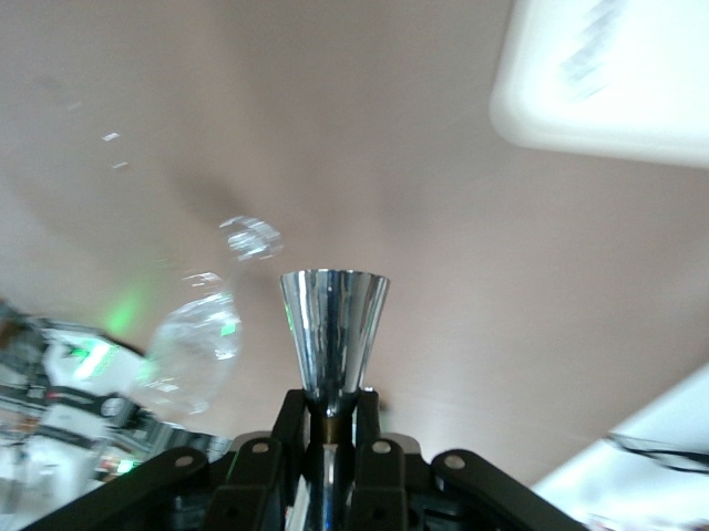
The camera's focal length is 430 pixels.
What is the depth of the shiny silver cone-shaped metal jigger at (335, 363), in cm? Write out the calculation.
Real span ≈ 5.0 cm
Edges: (335, 270), (335, 416)
Apparent span = 416 - 270 = 146 px
Distance from the camera = focal length · real span / apparent span = 430 · 5.0 / 146 = 14.7 cm
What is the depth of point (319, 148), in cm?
36.9
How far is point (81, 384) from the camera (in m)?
0.85
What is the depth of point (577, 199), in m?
0.35
